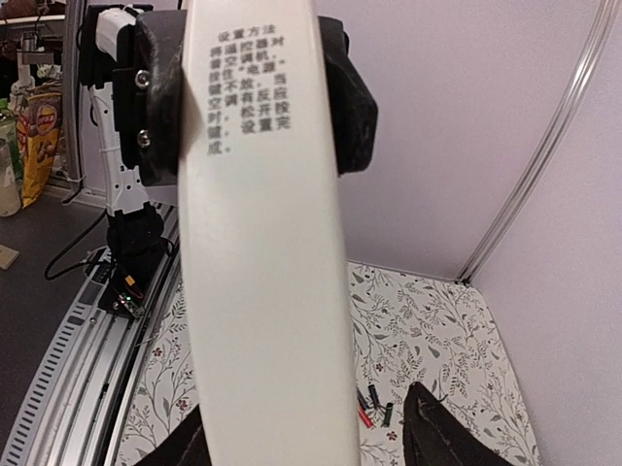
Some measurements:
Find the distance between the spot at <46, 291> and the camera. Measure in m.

about 0.436 m

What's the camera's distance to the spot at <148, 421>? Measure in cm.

about 35.2 cm

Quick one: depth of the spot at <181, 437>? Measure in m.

about 0.063 m

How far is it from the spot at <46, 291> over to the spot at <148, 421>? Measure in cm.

about 29.5 cm

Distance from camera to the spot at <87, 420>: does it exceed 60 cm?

no

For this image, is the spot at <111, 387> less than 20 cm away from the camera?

no

